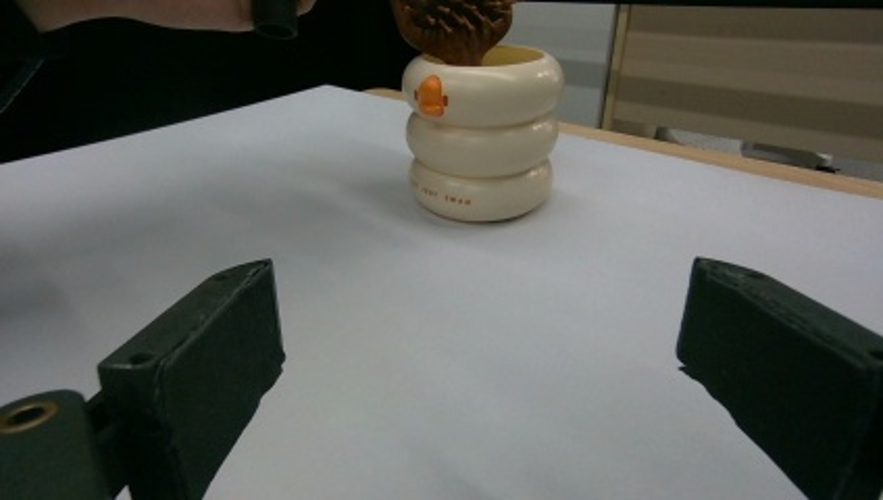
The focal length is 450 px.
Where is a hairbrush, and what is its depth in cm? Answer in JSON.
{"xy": [452, 28], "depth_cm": 27.8}
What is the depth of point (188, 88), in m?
0.896
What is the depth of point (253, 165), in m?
0.410
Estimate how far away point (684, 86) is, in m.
1.298
